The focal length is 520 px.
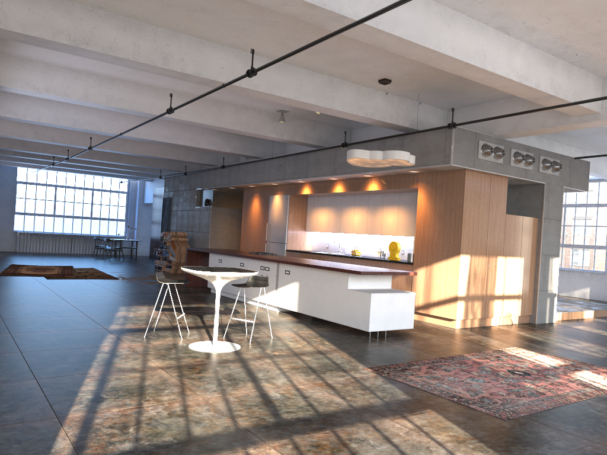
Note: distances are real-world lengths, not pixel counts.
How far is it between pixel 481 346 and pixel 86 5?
265 inches

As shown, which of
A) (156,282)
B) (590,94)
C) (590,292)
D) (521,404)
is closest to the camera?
(521,404)

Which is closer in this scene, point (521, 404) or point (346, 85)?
point (521, 404)

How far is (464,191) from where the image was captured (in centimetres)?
885

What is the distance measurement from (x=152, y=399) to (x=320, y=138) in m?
8.41

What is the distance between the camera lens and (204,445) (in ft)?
11.3

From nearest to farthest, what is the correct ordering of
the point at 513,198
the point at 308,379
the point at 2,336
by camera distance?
the point at 308,379, the point at 2,336, the point at 513,198

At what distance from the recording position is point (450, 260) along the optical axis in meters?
9.02

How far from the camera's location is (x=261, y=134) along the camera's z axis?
10.9 metres

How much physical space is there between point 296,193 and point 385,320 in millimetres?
6120

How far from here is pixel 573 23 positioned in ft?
19.2

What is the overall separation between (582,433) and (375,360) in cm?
253

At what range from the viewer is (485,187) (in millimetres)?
9170

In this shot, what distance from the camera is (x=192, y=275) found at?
12.9m

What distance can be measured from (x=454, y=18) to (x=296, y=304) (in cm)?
519

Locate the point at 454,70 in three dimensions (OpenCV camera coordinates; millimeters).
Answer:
(1518, -1981, 6179)

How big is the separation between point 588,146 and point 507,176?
4511mm

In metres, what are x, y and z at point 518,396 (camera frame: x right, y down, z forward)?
(1.84, 1.51, 5.03)

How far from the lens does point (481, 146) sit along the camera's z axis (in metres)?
8.88

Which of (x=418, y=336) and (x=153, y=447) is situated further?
(x=418, y=336)

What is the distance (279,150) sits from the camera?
1452cm

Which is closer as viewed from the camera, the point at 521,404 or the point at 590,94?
the point at 521,404

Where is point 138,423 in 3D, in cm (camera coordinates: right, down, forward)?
(-134, 132, 376)
